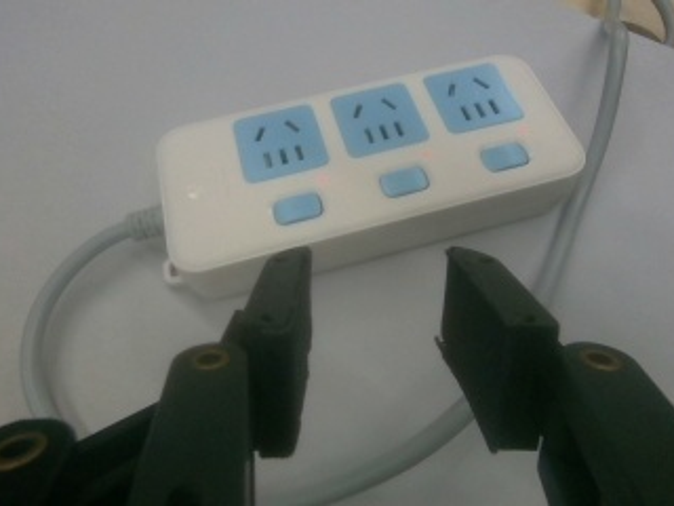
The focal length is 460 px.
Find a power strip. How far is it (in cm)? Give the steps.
Location: (365, 171)
Edges: (165, 220), (567, 127)
Size in pixels = sqrt((567 - 165)**2 + (220 - 127)**2) = 413 px
Physical size ~ 16.4 cm
Depth = focal length * physical size / size in pixels = 460 * 16.4 / 413 = 18.3 cm
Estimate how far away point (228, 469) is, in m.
0.051
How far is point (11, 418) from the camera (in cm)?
17.0
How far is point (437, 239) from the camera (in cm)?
19.3
